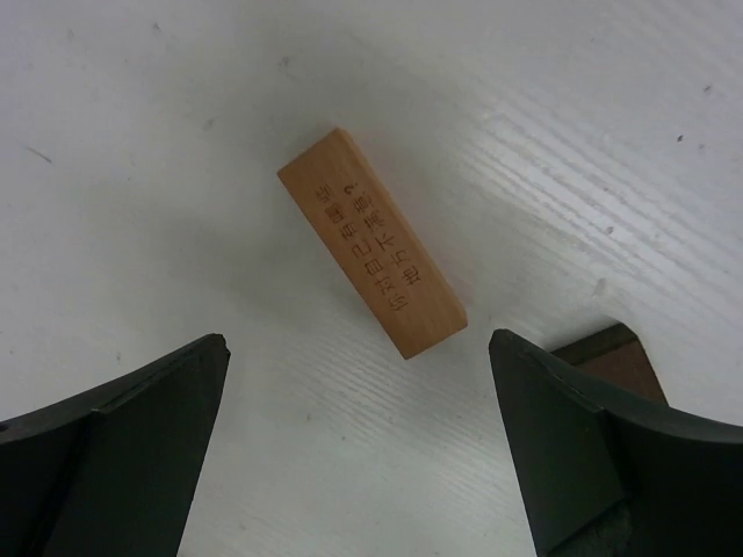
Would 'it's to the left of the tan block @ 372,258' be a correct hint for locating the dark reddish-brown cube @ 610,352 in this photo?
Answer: No.
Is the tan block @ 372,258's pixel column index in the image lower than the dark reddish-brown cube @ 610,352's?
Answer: Yes.
